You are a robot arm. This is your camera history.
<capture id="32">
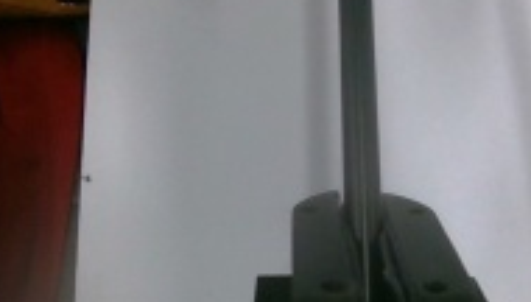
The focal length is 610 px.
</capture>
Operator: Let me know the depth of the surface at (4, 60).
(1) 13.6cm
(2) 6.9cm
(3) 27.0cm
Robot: (3)
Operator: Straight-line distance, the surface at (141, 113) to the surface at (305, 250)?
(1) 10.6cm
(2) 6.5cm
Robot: (1)
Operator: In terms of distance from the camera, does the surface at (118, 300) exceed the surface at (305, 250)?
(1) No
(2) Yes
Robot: (2)
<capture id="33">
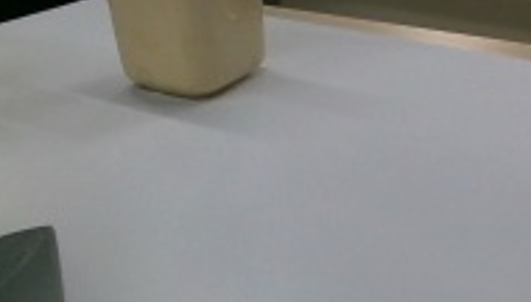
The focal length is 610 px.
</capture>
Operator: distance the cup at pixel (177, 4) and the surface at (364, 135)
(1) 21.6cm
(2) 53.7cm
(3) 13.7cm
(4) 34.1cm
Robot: (3)
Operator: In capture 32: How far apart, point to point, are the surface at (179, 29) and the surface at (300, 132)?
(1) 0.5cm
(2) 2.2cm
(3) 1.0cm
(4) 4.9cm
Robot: (4)
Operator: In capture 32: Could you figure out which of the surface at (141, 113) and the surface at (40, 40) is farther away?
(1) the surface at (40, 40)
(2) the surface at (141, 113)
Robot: (1)
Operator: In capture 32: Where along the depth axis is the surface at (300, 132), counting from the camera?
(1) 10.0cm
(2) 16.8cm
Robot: (2)
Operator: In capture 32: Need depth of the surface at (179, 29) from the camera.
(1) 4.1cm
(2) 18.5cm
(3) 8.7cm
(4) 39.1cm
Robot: (2)
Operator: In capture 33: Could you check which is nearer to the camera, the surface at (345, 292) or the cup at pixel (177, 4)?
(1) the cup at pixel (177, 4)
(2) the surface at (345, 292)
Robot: (2)
